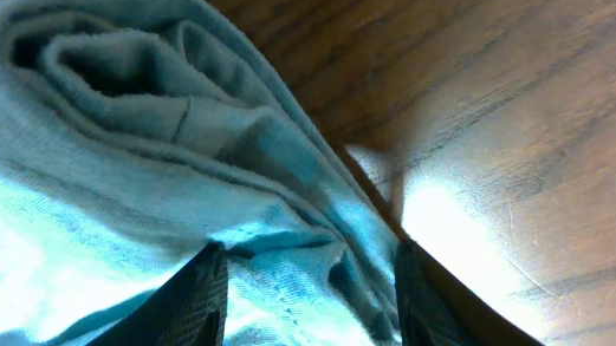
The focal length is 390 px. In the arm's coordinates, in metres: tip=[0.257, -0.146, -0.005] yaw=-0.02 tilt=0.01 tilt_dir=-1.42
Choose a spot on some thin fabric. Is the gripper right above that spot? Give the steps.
Thin fabric: at (131, 149)
Spot straight below the gripper: (307, 272)
Gap right in the picture ≈ -0.034 m
Gap up in the picture ≈ 0.037 m
Picture right, in the arm's axes = (cos(yaw), sin(yaw)) = (cos(-0.02), sin(-0.02)) = (1.000, -0.020)
Picture up, in the arm's axes = (-sin(yaw), cos(yaw)) = (0.020, 1.000)
Move = gap right * picture right + gap up * picture up = -0.034 * (1.000, -0.020) + 0.037 * (0.020, 1.000) = (-0.033, 0.038) m
Goal = tip + move = (0.257, -0.146) + (-0.033, 0.038) = (0.224, -0.108) m
Distance to move = sqrt((-0.033)^2 + 0.038^2) = 0.050 m
Lined up (within 0.02 m)? 0.050 >= 0.02, so no
